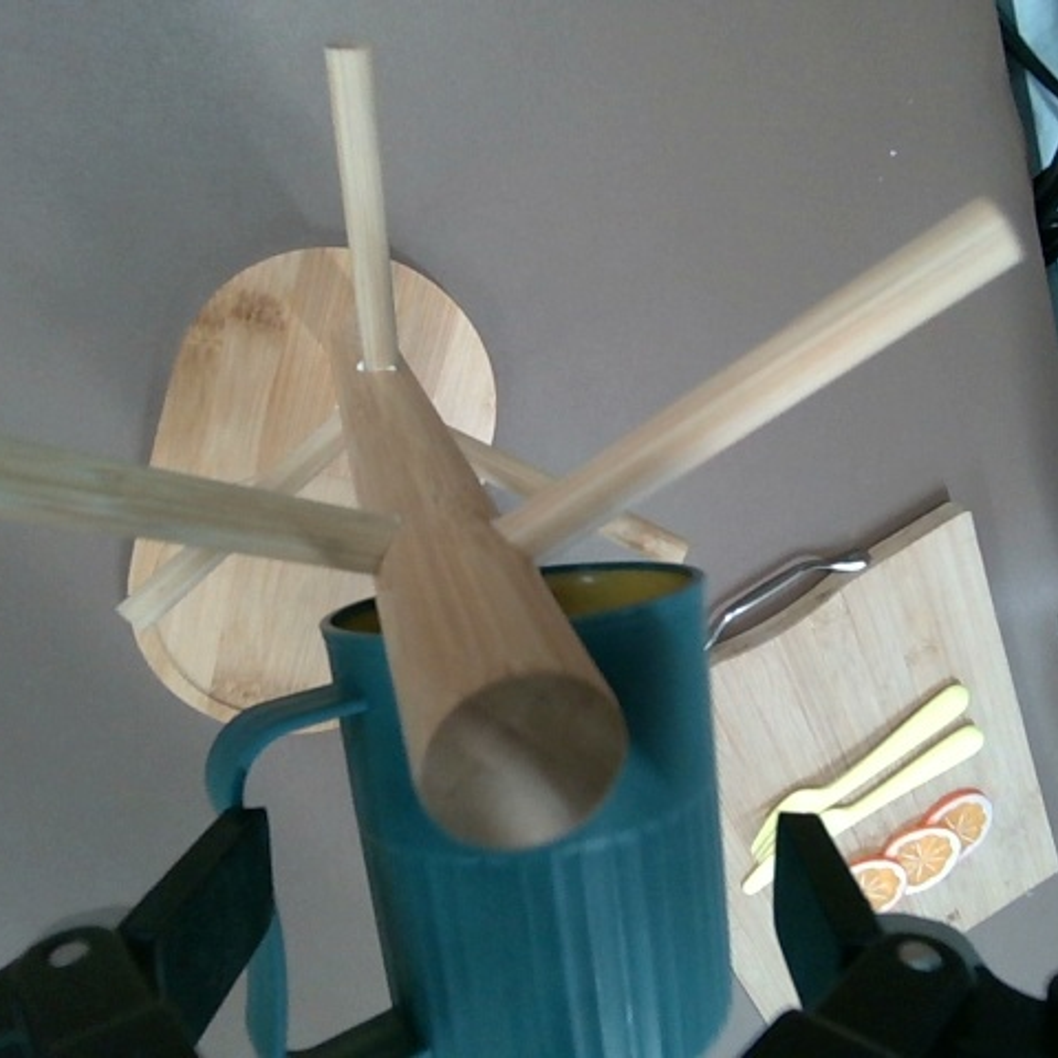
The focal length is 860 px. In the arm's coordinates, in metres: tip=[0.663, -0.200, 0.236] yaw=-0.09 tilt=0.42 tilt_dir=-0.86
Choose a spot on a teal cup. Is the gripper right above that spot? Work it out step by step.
Teal cup: at (585, 942)
Going straight down, the gripper lands at: (522, 861)
Error right in the image ≈ 0.002 m
Error up in the image ≈ 0.011 m (as if seen from straight overhead; perspective puts the point's pixel below the landing spot)
Image right, in the arm's axes = (cos(yaw), sin(yaw)) = (cos(-0.09), sin(-0.09)) = (0.996, -0.090)
Image up, in the arm's axes = (-sin(yaw), cos(yaw)) = (0.090, 0.996)
Move = error right · image right + error up · image up = 0.002 · (0.996, -0.090) + 0.011 · (0.090, 0.996) = (0.003, 0.011) m
Goal = tip + move = (0.663, -0.200) + (0.003, 0.011) = (0.666, -0.189) m
Length of the move = √(0.003² + 0.011²) = 0.011 m
Lined up (within 0.02 m)? 0.011 < 0.02, so yes
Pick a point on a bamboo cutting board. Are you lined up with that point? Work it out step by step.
Bamboo cutting board: at (812, 684)
Going straight down, the gripper lands at: (522, 861)
Error right in the image ≈ 0.219 m
Error up in the image ≈ -0.132 m (as if seen from straight overhead; perspective puts the point's pixel above the landing spot)
Image right, in the arm's axes = (cos(yaw), sin(yaw)) = (cos(-0.09), sin(-0.09)) = (0.996, -0.090)
Image up, in the arm's axes = (-sin(yaw), cos(yaw)) = (0.090, 0.996)
Move = error right · image right + error up · image up = 0.219 · (0.996, -0.090) + (-0.132) · (0.090, 0.996) = (0.206, -0.151) m
Goal = tip + move = (0.663, -0.200) + (0.206, -0.151) = (0.869, -0.351) m
Length of the move = √(0.206² + (-0.151)²) = 0.255 m
Lined up (within 0.02 m)? 0.255 ≥ 0.02, so no
